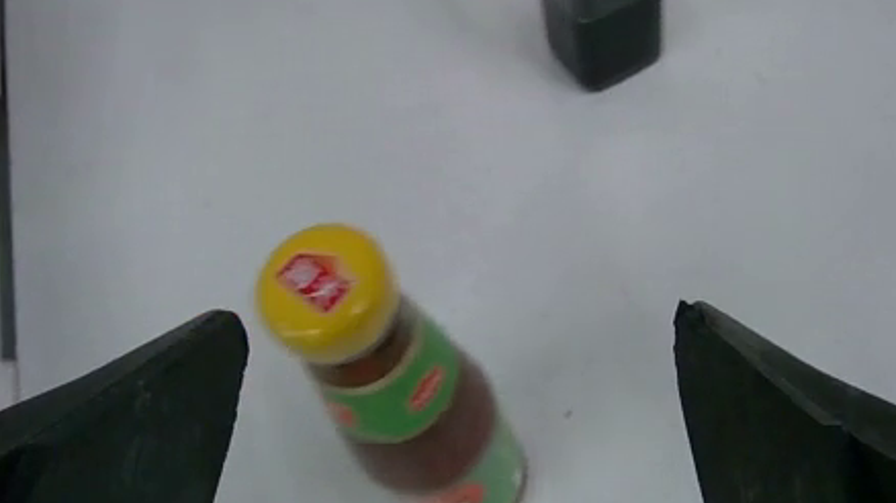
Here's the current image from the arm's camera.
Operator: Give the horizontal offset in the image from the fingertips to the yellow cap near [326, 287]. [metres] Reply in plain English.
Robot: The side-to-side move that centers the gripper on the yellow cap near [326, 287] is 0.033 m left.
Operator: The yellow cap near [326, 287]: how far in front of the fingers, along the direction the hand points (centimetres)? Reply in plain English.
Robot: The yellow cap near [326, 287] lies ahead of the gripper tips, along the gripper axis, by 3.2 cm.
